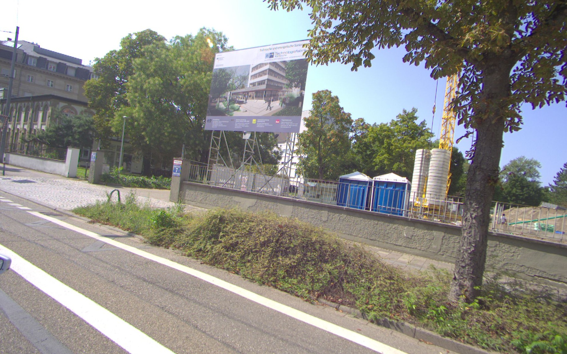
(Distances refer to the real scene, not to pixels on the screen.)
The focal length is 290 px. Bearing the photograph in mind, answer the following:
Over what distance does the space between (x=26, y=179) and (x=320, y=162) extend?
3067cm

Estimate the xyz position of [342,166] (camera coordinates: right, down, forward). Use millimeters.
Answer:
(8420, -2548, 42640)

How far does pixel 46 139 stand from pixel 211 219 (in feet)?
106

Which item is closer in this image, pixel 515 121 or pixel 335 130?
pixel 515 121

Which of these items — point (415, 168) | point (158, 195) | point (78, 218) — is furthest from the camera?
point (415, 168)

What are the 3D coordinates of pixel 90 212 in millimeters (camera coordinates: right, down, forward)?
(-5678, 781, 8500)

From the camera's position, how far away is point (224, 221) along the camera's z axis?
6.13 m

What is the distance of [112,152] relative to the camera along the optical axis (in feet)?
125

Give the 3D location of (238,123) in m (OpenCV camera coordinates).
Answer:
(-1.98, -2.53, 12.52)

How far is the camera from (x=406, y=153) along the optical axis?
103ft

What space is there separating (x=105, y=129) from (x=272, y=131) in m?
27.3

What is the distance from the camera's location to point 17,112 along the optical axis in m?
39.9

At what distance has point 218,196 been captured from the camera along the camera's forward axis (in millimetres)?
12088

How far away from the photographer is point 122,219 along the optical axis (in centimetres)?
760

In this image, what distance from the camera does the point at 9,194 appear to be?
10358 mm

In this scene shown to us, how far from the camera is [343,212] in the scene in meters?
9.32

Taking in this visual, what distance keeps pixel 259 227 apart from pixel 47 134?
32.9 m

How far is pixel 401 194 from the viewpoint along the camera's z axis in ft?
31.3

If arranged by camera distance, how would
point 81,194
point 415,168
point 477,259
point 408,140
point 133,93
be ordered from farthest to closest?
1. point 408,140
2. point 415,168
3. point 133,93
4. point 81,194
5. point 477,259

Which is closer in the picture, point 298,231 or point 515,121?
point 515,121

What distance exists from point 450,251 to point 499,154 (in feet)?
14.5

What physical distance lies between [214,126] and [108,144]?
84.0 feet

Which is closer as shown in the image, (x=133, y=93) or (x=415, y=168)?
(x=133, y=93)
